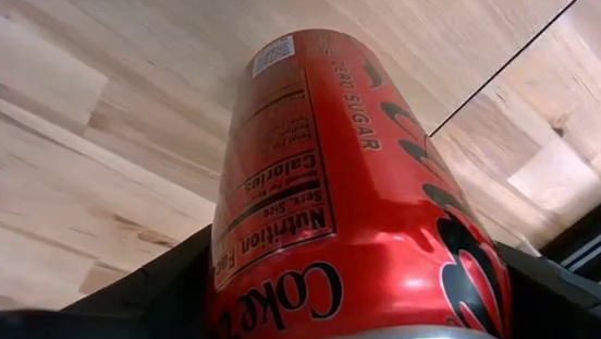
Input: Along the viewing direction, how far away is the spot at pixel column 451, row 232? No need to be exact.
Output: Roughly 0.06 m from the viewpoint.
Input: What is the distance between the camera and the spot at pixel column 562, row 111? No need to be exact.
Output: Its depth is about 0.23 m.
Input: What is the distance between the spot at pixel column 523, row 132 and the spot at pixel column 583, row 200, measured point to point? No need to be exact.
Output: It comes to 0.10 m.
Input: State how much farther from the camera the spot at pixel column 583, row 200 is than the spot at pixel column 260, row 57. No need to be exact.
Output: About 0.15 m further away.
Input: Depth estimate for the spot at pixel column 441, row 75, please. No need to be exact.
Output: I'd say 0.21 m.
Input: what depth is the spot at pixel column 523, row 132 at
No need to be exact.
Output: I'd say 0.24 m.
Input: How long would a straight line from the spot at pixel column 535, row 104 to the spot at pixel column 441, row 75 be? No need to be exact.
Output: About 0.07 m apart.
